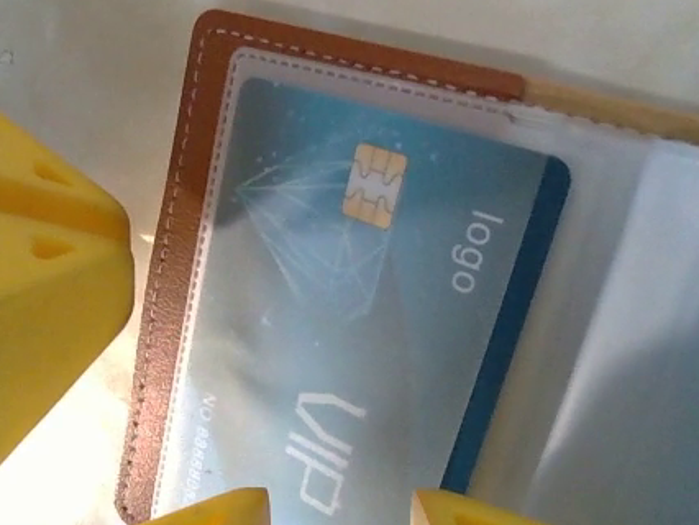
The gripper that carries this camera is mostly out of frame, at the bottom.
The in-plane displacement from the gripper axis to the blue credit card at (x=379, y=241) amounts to 0.2 inches right and 1.4 inches up.
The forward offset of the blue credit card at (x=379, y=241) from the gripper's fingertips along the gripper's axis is 0.8 inches.
